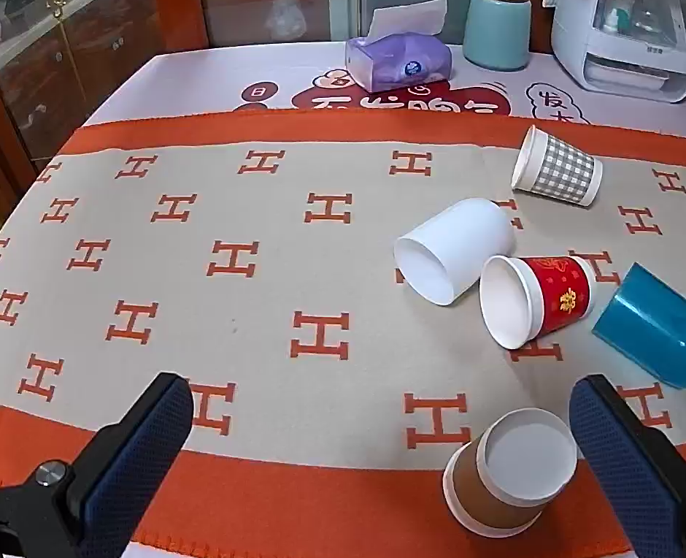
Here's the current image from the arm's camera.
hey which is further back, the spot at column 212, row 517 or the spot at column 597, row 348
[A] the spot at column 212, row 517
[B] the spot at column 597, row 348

[B]

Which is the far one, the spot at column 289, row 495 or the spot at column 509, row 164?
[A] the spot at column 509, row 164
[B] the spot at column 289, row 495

[A]

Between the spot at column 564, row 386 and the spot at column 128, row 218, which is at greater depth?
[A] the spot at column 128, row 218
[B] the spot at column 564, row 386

[A]

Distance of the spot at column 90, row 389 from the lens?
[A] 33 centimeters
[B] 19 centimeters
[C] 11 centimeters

[A]

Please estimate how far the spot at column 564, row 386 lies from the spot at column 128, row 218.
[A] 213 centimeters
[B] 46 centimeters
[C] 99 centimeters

[B]

